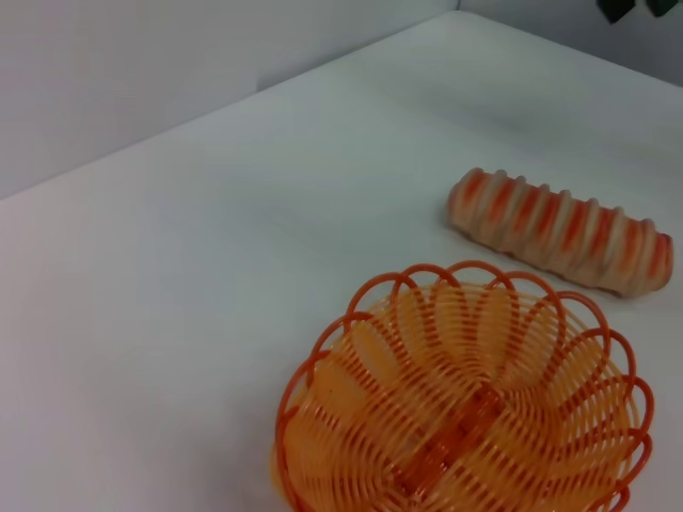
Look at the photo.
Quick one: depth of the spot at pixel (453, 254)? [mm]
410
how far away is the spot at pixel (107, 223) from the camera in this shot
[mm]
385
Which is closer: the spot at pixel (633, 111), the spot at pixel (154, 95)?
spot at pixel (154, 95)
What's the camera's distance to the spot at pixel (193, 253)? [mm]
375
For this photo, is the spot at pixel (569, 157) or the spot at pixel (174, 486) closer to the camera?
spot at pixel (174, 486)
